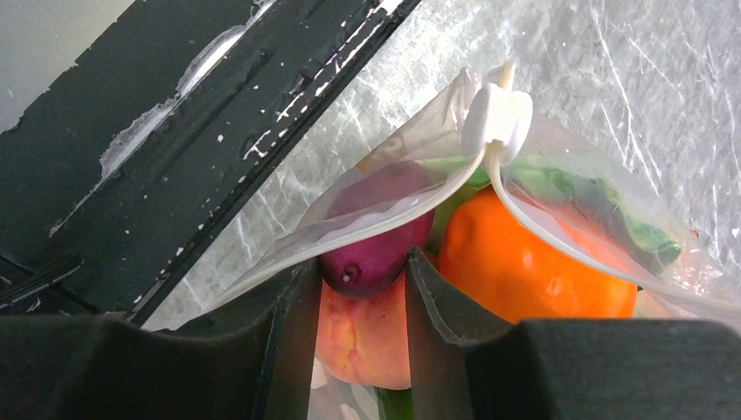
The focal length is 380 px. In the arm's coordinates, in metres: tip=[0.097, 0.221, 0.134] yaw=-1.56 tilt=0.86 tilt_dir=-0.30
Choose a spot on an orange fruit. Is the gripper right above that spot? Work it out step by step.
Orange fruit: at (513, 273)
Going straight down, the gripper lands at: (362, 255)
Error right in the picture ≈ 0.049 m
Error up in the picture ≈ -0.005 m
Picture right, in the arm's axes = (cos(yaw), sin(yaw)) = (cos(-1.56), sin(-1.56)) = (0.011, -1.000)
Picture up, in the arm's axes = (-sin(yaw), cos(yaw)) = (1.000, 0.011)
Move = error right · picture right + error up · picture up = 0.049 · (0.011, -1.000) + (-0.005) · (1.000, 0.011) = (-0.004, -0.049) m
New position = tip + move = (0.097, 0.221) + (-0.004, -0.049) = (0.093, 0.172) m
Distance to move = √((-0.004)² + (-0.049)²) = 0.049 m
Lined up (within 0.02 m)? 0.049 ≥ 0.02, so no
